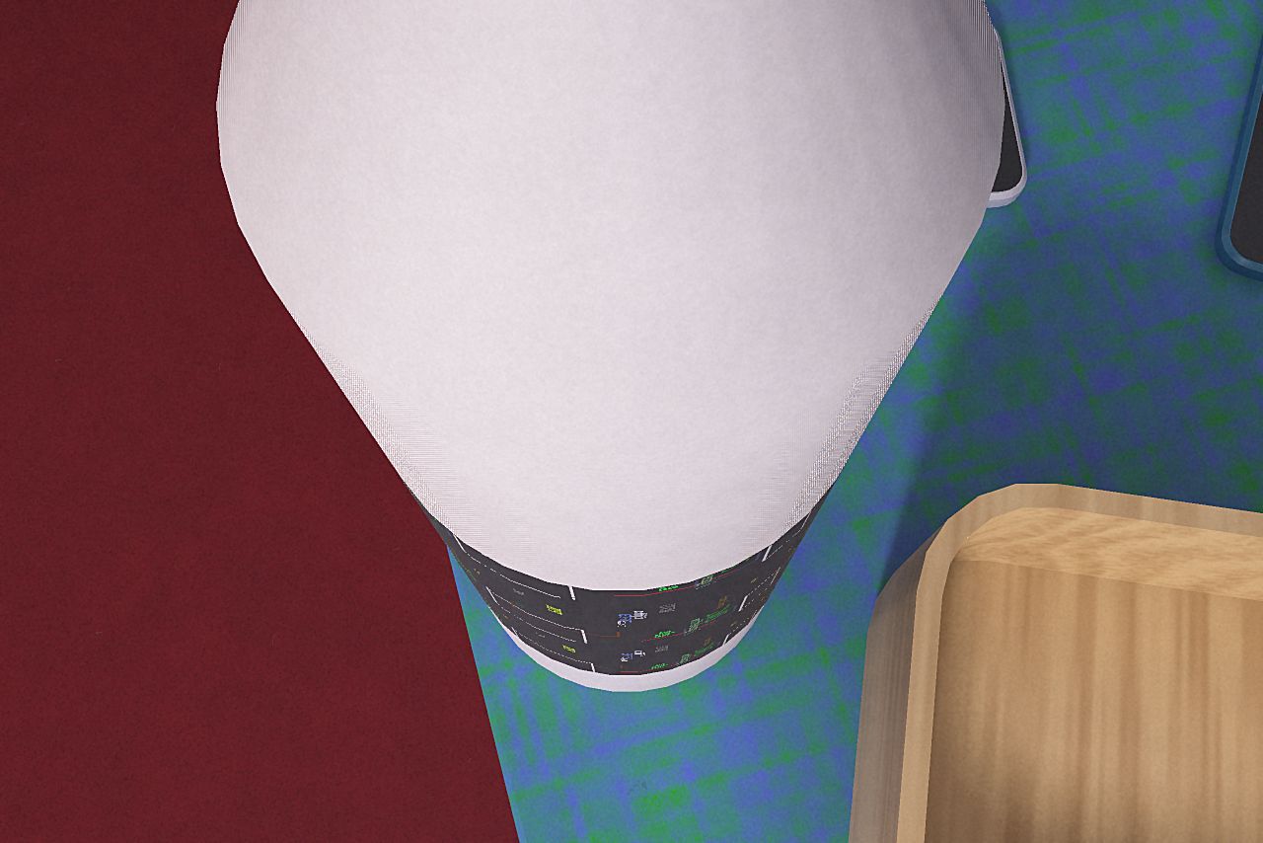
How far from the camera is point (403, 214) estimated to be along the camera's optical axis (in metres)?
0.109

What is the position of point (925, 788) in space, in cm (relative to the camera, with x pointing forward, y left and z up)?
(27.3, -6.6, -8.2)

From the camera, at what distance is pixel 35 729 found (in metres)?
1.200

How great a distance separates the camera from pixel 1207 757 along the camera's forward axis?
0.334m

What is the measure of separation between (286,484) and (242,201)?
1.198 meters

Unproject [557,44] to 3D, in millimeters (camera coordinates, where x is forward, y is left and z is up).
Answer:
(93, 6, 29)

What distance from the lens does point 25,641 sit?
122.8 cm

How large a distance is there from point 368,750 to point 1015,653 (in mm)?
960

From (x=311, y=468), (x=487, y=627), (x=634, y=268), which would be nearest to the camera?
(x=634, y=268)

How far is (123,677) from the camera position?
1.216m

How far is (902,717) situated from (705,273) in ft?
0.657

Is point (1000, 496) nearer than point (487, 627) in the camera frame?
Yes

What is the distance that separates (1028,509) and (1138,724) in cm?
8.7

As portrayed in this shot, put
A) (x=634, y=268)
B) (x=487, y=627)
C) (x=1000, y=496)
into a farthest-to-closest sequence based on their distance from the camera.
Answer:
1. (x=487, y=627)
2. (x=1000, y=496)
3. (x=634, y=268)

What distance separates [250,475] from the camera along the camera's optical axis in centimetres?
128.2

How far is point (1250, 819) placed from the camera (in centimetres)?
32.9

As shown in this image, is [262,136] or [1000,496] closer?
[262,136]

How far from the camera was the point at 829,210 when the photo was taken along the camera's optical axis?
11.0cm

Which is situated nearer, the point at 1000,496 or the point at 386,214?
the point at 386,214

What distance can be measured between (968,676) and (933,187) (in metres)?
0.250

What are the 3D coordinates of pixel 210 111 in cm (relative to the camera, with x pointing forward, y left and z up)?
(142.2, 49.2, 36.3)

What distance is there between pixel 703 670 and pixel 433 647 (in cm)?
92.0

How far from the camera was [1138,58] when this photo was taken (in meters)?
0.408
